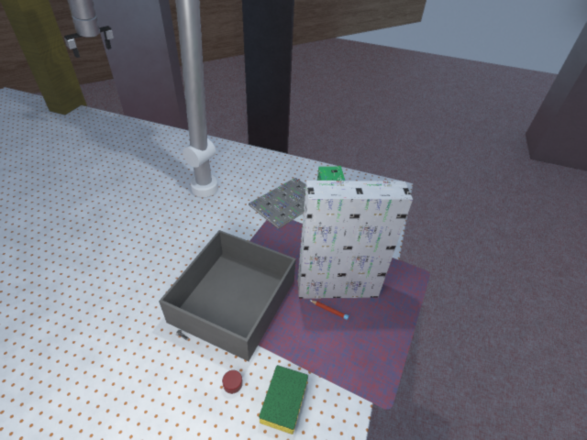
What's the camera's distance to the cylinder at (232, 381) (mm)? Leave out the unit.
738
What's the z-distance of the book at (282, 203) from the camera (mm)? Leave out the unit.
1143
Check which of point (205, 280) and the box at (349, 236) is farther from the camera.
point (205, 280)
